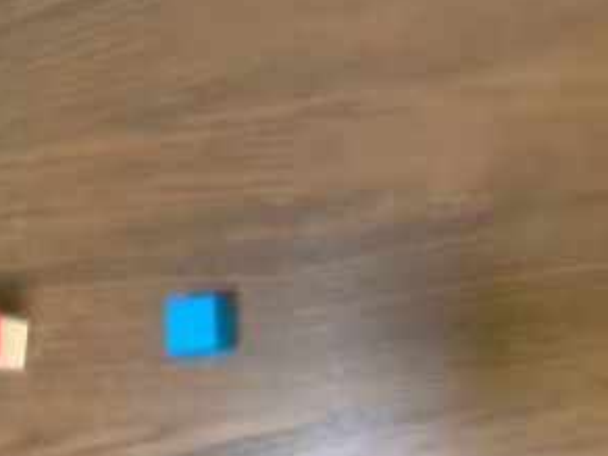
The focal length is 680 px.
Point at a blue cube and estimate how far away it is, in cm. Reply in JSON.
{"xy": [198, 311], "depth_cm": 32.1}
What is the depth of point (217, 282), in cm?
35.0
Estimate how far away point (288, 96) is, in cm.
36.3
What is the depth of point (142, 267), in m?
0.363
